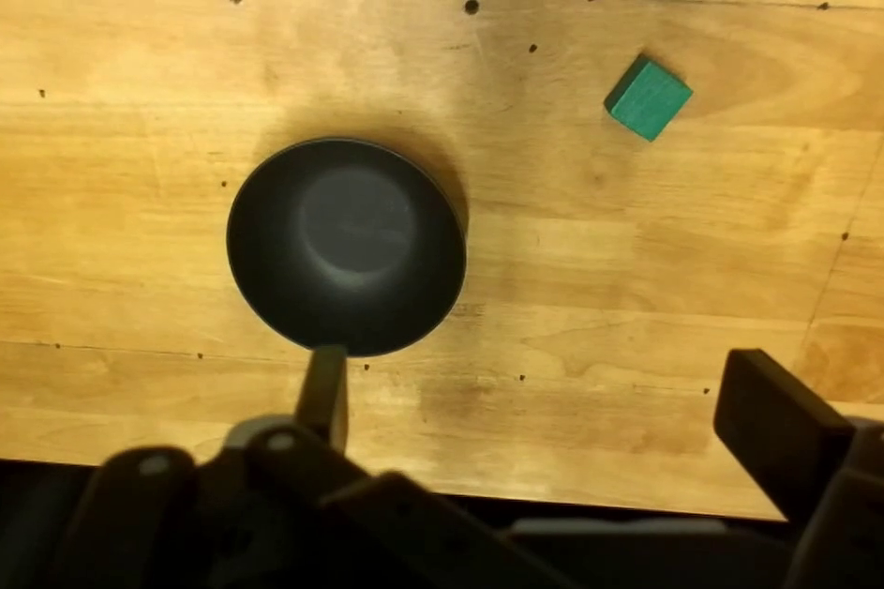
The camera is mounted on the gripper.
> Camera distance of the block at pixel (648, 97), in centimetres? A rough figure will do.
45 centimetres
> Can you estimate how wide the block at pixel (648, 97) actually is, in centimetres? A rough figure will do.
4 centimetres
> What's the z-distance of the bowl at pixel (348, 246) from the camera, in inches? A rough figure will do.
22 inches
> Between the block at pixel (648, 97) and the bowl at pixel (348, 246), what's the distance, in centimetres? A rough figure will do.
24 centimetres
